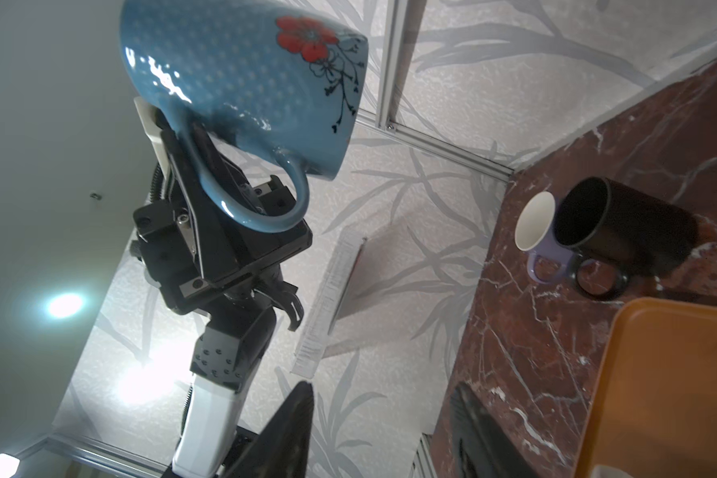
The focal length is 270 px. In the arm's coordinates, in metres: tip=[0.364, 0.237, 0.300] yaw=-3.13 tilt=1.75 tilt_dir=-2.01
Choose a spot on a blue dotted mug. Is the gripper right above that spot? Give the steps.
Blue dotted mug: at (245, 65)
Where the gripper would land: right of the image
Gap right in the image ≈ 0.093 m, after correcting for the viewing angle (in raw pixels, the point is left of the landing spot)
Gap up in the image ≈ 0.028 m
Image right, in the arm's axes = (cos(yaw), sin(yaw)) = (cos(-3.13), sin(-3.13)) = (-1.000, -0.012)
Image up, in the arm's axes = (-sin(yaw), cos(yaw)) = (0.012, -1.000)
Move = gap right × image right + gap up × image up = 0.093 × (-1.000, -0.012) + 0.028 × (0.012, -1.000) = (-0.093, -0.029) m
New position = tip + move = (0.364, 0.237) + (-0.093, -0.029) = (0.271, 0.208) m
Length of the move = √((-0.093)² + (-0.029)²) = 0.097 m
Lined up (within 0.02 m)? 0.097 ≥ 0.02, so no
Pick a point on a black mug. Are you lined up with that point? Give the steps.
Black mug: at (618, 226)
Where the gripper would land: right of the image
Gap right in the image ≈ 0.151 m, after correcting for the viewing angle (in raw pixels, the point is left of the landing spot)
Gap up in the image ≈ 0.178 m
Image right, in the arm's axes = (cos(yaw), sin(yaw)) = (cos(-3.13), sin(-3.13)) = (-1.000, -0.012)
Image up, in the arm's axes = (-sin(yaw), cos(yaw)) = (0.012, -1.000)
Move = gap right × image right + gap up × image up = 0.151 × (-1.000, -0.012) + 0.178 × (0.012, -1.000) = (-0.149, -0.180) m
New position = tip + move = (0.364, 0.237) + (-0.149, -0.180) = (0.215, 0.057) m
Length of the move = √((-0.149)² + (-0.180)²) = 0.234 m
Lined up (within 0.02 m)? 0.234 ≥ 0.02, so no
